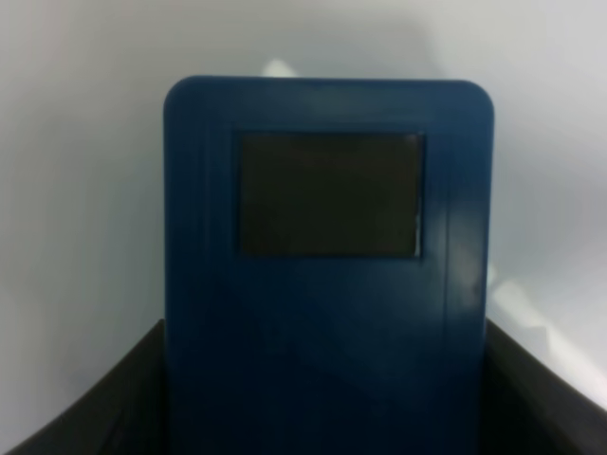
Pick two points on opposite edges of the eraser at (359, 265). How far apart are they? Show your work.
Actual size ~ 5.5 cm
Edge pixels: (166, 265), (487, 265)
Size in the image = 487 - 166 = 321 px
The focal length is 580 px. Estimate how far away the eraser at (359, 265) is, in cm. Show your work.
Distance = focal length * actual size / size in the image = 580 * 5.5 / 321 = 9.9 cm
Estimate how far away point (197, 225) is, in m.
0.097
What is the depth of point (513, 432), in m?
0.104
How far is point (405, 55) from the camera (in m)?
0.149
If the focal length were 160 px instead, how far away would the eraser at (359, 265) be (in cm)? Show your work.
Distance = focal length * actual size / size in the image = 160 * 5.5 / 321 = 2.7 cm
